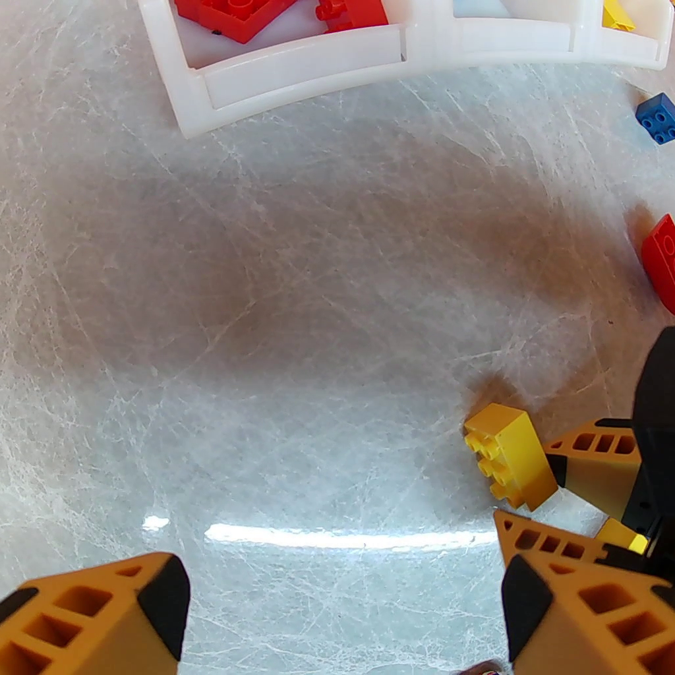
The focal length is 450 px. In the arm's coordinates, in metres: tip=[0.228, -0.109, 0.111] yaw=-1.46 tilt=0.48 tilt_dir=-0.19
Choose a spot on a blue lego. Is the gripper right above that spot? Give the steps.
Blue lego: pixel (657, 113)
Where the gripper would land: (275, 452)
Offset right in the picture ≈ 0.259 m
Offset up in the picture ≈ 0.219 m
Picture right, in the arm's axes = (cos(yaw), sin(yaw)) = (cos(-1.46), sin(-1.46)) = (0.111, -0.994)
Picture up, in the arm's axes = (-sin(yaw), cos(yaw)) = (0.994, 0.111)
Move = offset right × picture right + offset up × picture up = 0.259 × (0.111, -0.994) + 0.219 × (0.994, 0.111) = (0.246, -0.233) m
Target = tip + move = (0.228, -0.109) + (0.246, -0.233) = (0.474, -0.342) m
Distance to move = √(0.246² + (-0.233)²) = 0.339 m
Lined up (within 0.02 m)? 0.339 ≥ 0.02, so no
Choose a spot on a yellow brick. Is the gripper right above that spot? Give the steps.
Yellow brick: pixel (502, 437)
Where the gripper would land: (275, 452)
Offset right in the picture ≈ 0.094 m
Offset up in the picture ≈ 0.009 m
Picture right, in the arm's axes = (cos(yaw), sin(yaw)) = (cos(-1.46), sin(-1.46)) = (0.111, -0.994)
Picture up, in the arm's axes = (-sin(yaw), cos(yaw)) = (0.994, 0.111)
Move = offset right × picture right + offset up × picture up = 0.094 × (0.111, -0.994) + 0.009 × (0.994, 0.111) = (0.019, -0.092) m
Target = tip + move = (0.228, -0.109) + (0.019, -0.092) = (0.247, -0.201) m
Distance to move = √(0.019² + (-0.092)²) = 0.094 m
Lined up (within 0.02 m)? 0.094 ≥ 0.02, so no
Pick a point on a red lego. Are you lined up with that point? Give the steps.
Red lego: pixel (666, 261)
Where the gripper would land: (275, 452)
Offset right in the picture ≈ 0.237 m
Offset up in the picture ≈ 0.102 m
Picture right, in the arm's axes = (cos(yaw), sin(yaw)) = (cos(-1.46), sin(-1.46)) = (0.111, -0.994)
Picture up, in the arm's axes = (-sin(yaw), cos(yaw)) = (0.994, 0.111)
Move = offset right × picture right + offset up × picture up = 0.237 × (0.111, -0.994) + 0.102 × (0.994, 0.111) = (0.128, -0.224) m
Target = tip + move = (0.228, -0.109) + (0.128, -0.224) = (0.356, -0.333) m
Distance to move = √(0.128² + (-0.224)²) = 0.258 m
Lined up (within 0.02 m)? 0.258 ≥ 0.02, so no
